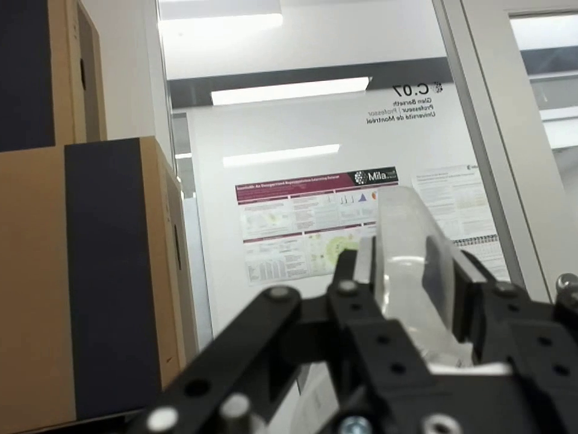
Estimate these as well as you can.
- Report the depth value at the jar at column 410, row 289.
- Approximately 0.148 meters.
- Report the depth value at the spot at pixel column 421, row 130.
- Approximately 2.387 meters.
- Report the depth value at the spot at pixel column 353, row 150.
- Approximately 2.337 meters.
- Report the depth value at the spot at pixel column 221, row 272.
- Approximately 2.160 meters.
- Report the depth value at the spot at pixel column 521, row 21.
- Approximately 2.543 meters.
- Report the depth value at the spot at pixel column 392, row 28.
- Approximately 2.491 meters.
